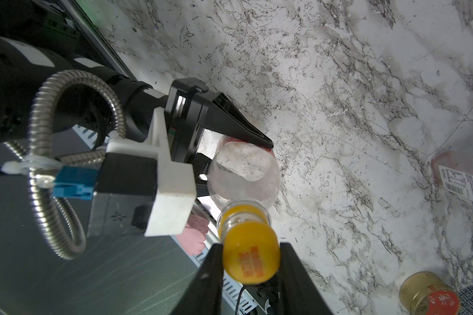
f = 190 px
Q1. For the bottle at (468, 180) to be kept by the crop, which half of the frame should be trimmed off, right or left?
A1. left

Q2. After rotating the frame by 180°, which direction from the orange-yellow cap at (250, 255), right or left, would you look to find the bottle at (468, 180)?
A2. left

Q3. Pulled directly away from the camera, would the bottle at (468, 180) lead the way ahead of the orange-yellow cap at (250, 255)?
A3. yes

